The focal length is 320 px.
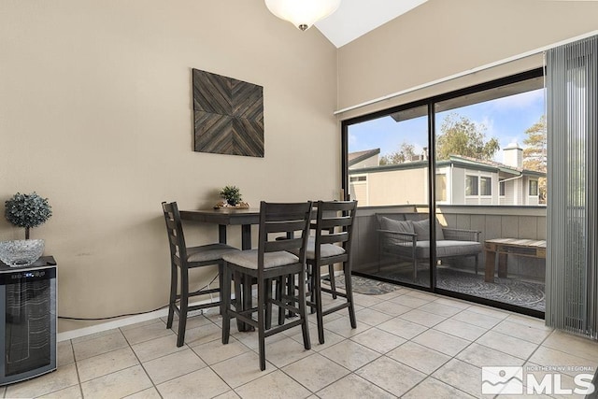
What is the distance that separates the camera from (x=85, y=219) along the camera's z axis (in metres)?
2.49

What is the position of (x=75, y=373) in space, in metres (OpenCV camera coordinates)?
(-1.36, 1.06, 1.96)

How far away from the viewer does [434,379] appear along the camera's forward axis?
183 cm

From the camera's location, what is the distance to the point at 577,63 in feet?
7.71

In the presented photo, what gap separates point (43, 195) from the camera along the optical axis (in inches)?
91.6

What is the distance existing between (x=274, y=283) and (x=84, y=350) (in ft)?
5.78

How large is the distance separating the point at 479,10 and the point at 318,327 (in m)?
3.10

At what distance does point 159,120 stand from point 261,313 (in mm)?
1920

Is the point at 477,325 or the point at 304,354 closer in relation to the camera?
the point at 304,354

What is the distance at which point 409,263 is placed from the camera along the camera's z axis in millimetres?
3664

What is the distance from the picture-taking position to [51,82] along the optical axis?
2357 millimetres

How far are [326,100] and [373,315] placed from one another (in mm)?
2701

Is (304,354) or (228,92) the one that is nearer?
(304,354)

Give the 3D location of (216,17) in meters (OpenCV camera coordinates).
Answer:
(-0.81, -1.79, 3.16)

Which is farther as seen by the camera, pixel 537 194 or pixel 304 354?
pixel 537 194

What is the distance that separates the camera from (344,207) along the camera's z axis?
2.45m

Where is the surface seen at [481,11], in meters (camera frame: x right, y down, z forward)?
(1.66, -1.71, 2.92)

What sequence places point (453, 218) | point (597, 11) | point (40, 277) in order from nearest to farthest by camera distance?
point (40, 277) → point (597, 11) → point (453, 218)

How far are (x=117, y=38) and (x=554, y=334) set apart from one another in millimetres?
4109

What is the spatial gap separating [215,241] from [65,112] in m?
1.60

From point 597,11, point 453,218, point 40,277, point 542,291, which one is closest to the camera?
point 40,277

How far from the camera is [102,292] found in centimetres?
257

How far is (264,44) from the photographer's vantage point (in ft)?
11.6
